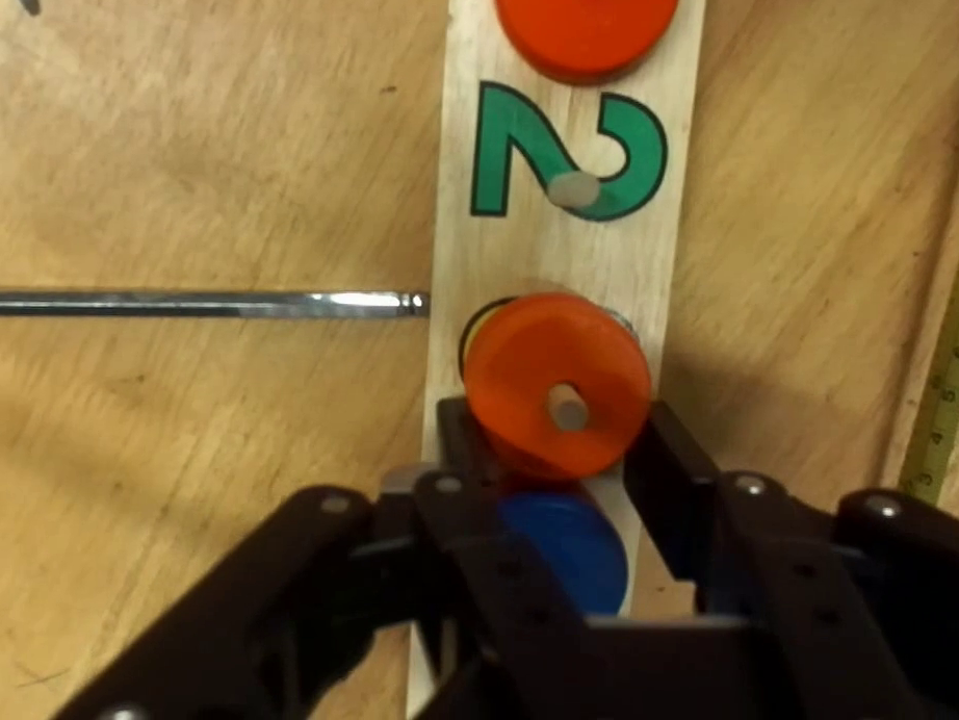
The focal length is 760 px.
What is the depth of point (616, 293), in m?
0.172
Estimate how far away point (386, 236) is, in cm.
17.9
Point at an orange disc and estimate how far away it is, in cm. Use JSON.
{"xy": [523, 355], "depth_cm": 15.1}
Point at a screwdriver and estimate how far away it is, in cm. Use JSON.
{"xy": [111, 303], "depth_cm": 17.6}
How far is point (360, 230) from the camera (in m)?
0.178
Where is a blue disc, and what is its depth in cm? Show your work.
Location: (576, 553)
Endpoints: (530, 491), (623, 600)
Apparent size = √((623 - 530)² + (600 - 491)²) = 143 px
Actual size ≈ 2.9 cm
Distance from the camera = focal length × actual size / apparent size = 760 × 2.9 / 143 = 15.4 cm
